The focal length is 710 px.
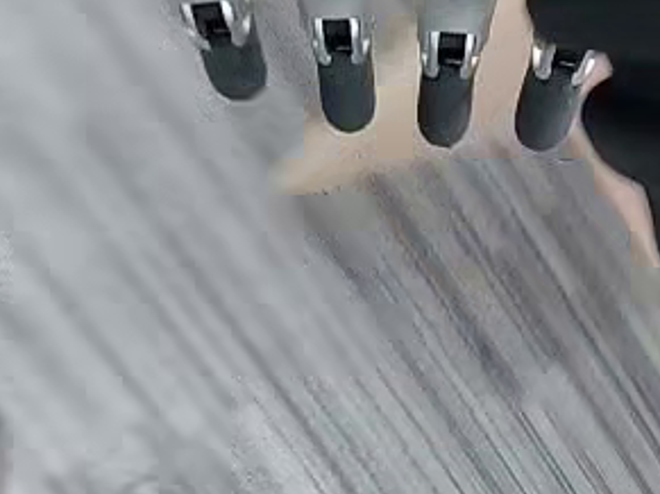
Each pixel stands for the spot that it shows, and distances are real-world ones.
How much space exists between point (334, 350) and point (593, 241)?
14.13 inches

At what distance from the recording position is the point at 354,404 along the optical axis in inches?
27.01

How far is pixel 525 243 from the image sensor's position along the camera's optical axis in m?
0.799

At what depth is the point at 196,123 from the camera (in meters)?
0.684

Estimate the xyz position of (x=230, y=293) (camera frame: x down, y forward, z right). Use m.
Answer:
(0.043, 0.663, -0.090)

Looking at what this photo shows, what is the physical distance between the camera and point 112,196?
643 millimetres

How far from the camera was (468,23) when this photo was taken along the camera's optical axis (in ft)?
0.497

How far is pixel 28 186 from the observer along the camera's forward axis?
620 millimetres

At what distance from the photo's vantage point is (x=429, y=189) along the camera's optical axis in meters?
0.767

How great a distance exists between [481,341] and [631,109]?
0.712 meters

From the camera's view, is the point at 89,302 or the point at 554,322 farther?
the point at 554,322

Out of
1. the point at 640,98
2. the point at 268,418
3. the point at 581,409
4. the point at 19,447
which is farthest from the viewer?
the point at 581,409

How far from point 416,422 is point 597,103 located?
2.190 ft

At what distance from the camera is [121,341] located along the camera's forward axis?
2.035 ft

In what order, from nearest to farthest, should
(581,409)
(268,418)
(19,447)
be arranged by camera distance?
(19,447) < (268,418) < (581,409)

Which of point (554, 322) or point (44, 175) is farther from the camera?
point (554, 322)

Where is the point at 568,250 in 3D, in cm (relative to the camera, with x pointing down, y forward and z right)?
(0.3, 82.0, 27.8)

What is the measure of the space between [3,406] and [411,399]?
14.19 inches

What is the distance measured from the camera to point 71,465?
0.587 metres

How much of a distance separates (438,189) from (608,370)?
11.62 inches

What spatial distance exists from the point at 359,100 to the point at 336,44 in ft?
0.083

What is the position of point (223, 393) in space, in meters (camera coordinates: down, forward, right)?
(0.131, 0.643, -0.094)

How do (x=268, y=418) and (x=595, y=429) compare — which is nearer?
(x=268, y=418)
